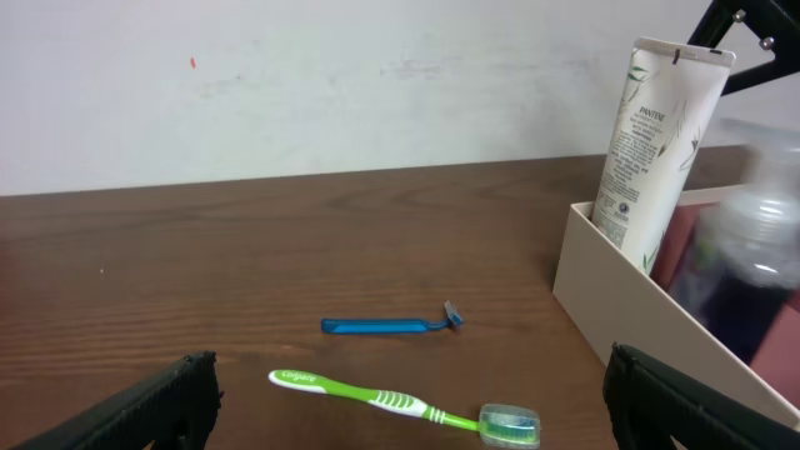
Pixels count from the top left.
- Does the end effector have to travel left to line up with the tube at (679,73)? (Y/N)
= N
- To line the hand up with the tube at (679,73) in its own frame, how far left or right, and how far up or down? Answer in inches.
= 6.3 to the right and 1.9 up
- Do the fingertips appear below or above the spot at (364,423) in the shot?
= above
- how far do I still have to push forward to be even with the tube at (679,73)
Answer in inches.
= 7.0
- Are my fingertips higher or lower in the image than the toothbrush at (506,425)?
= higher
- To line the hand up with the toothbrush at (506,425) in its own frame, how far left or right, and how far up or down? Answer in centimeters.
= 6.4 to the right and 14.6 down
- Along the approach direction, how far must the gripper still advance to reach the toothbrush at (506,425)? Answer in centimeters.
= 9.8
